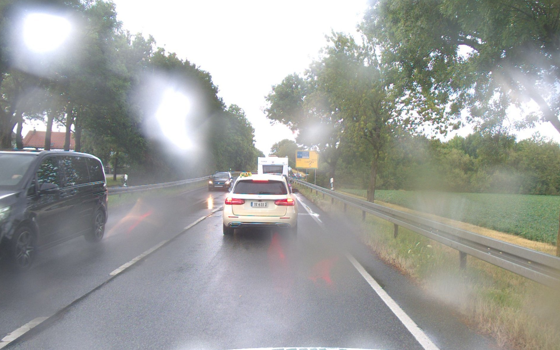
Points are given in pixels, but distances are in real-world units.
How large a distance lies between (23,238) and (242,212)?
4592 millimetres

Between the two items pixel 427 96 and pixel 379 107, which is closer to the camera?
pixel 427 96

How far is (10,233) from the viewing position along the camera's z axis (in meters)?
7.35

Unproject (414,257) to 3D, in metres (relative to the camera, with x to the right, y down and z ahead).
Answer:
(2.43, 1.42, 8.63)

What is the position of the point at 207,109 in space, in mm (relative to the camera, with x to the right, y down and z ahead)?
(-7495, -6403, 49095)

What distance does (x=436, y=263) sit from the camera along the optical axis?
757cm

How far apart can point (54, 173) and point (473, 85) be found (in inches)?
324

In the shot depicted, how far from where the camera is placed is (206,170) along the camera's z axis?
6870 centimetres

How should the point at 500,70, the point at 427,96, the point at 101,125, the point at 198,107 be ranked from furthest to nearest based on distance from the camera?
the point at 198,107 > the point at 101,125 > the point at 427,96 > the point at 500,70

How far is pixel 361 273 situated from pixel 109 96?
25.3m

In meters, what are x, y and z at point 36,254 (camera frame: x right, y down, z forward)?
(-3.89, 1.21, 7.66)

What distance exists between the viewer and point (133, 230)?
12.4 meters

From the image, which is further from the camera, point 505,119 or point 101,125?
point 101,125

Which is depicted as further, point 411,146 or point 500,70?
point 411,146

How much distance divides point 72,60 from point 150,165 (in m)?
10.5

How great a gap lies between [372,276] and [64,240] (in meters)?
5.36

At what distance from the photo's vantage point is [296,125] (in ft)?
143

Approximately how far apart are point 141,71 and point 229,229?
87.3ft

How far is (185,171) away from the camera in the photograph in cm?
5170

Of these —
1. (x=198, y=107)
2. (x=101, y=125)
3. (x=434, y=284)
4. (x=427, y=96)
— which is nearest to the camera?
(x=434, y=284)

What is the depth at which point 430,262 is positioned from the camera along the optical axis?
24.1 feet

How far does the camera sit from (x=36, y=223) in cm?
748

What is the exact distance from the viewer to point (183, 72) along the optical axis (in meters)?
36.9
